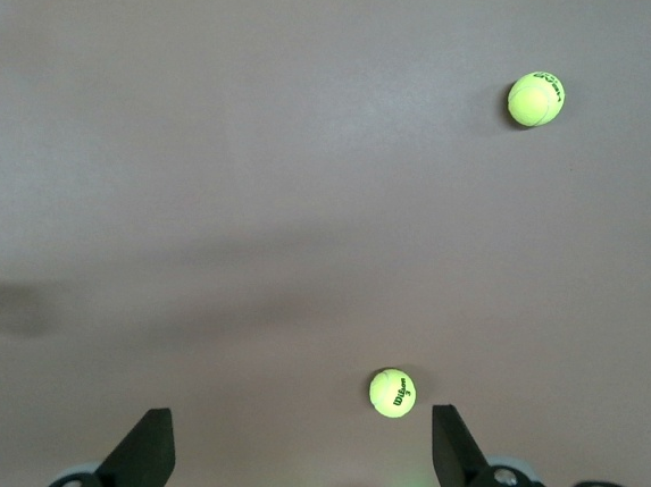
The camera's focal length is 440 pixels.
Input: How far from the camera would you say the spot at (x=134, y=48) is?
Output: 598 mm
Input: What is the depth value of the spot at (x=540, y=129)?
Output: 606 mm
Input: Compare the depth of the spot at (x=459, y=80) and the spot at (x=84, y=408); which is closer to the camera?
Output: the spot at (x=459, y=80)
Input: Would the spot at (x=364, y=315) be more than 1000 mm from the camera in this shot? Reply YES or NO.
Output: NO
